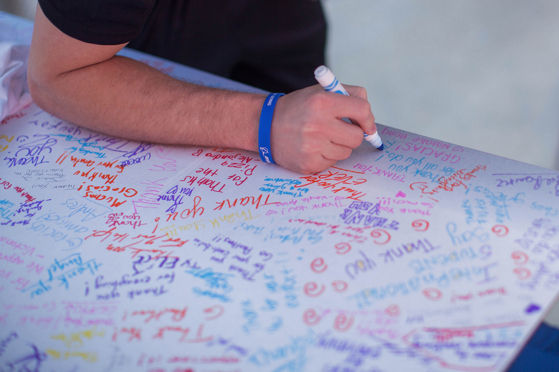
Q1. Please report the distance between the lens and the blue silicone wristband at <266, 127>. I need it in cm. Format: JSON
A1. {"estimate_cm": 52.4}

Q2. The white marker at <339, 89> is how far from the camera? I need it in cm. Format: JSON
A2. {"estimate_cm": 49.8}

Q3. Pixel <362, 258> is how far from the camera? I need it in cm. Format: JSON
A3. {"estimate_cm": 41.5}

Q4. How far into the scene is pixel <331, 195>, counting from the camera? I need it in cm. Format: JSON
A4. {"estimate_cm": 48.4}

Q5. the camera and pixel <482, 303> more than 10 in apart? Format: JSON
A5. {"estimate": true}

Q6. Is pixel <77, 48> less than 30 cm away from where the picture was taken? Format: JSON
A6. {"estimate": false}

